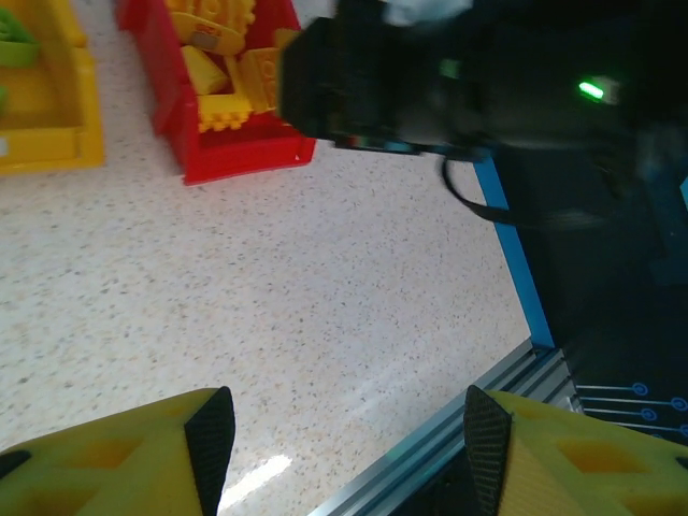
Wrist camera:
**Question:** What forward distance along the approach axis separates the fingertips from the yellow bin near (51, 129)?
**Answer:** That'd be 19 centimeters.

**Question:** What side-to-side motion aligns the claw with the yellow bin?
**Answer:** Estimate: 19 centimeters to the left.

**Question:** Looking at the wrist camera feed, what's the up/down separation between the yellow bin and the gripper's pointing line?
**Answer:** The yellow bin is 3 centimeters up.

